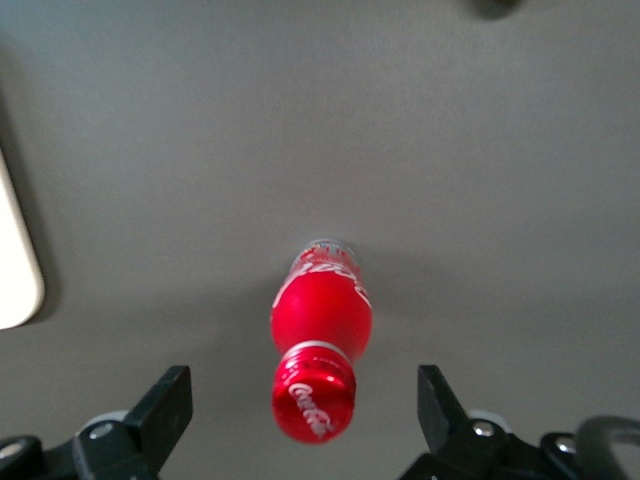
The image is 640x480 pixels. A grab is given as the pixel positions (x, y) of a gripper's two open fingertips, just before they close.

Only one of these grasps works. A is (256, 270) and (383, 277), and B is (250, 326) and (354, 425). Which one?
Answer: B

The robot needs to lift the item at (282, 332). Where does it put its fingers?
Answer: [[255, 339], [379, 344]]

